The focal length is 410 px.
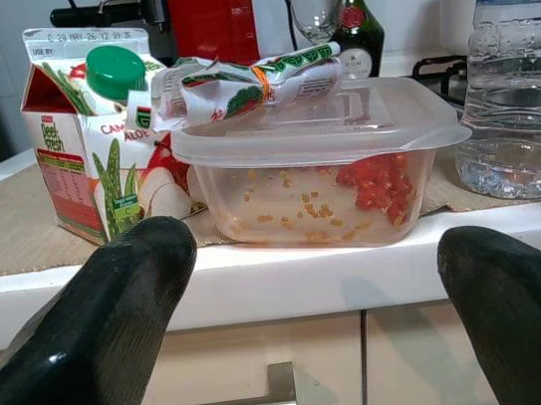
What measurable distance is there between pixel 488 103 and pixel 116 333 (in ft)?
0.730

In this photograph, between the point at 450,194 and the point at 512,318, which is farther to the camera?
the point at 450,194

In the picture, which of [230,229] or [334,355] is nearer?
[230,229]

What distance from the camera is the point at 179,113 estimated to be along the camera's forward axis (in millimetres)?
190

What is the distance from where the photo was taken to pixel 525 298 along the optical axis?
0.222 ft

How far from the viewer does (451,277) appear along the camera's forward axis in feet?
0.313

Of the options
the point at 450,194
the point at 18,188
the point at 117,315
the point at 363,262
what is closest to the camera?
the point at 117,315

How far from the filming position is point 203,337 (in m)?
0.224

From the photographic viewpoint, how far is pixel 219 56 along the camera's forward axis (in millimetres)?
514

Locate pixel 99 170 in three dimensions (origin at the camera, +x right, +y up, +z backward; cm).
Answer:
(-8.2, 1.5, -19.5)

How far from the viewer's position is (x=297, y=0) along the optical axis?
574mm

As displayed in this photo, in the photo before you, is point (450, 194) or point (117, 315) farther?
point (450, 194)

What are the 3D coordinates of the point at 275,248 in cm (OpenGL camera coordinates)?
(0.3, -2.3, -20.2)

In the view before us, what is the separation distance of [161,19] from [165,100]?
16.39 inches

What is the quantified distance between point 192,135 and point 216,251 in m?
0.061

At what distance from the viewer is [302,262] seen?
196mm

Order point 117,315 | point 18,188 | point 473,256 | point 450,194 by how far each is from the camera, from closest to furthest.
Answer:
point 117,315, point 473,256, point 450,194, point 18,188

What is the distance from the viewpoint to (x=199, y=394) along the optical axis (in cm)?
24.2

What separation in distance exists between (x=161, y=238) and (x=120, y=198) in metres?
0.131

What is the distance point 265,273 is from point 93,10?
1.753 ft

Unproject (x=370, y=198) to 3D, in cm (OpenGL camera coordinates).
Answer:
(4.5, 0.2, -18.0)

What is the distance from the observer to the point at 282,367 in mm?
240

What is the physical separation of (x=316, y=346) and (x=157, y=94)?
164 mm
